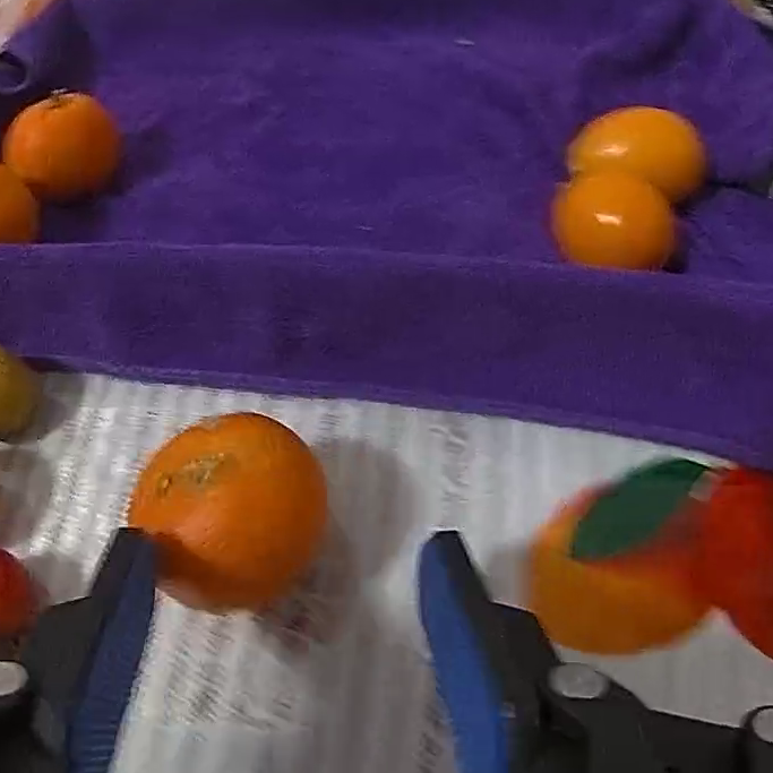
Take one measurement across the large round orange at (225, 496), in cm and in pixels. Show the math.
True span ≈ 3.5 cm
Edge pixels: (190, 428), (278, 598)
Span in the image = √((278 − 190)² + (598 − 428)²) = 191 px
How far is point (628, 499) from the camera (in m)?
0.141
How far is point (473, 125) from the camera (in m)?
0.232
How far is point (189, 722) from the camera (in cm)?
12.8
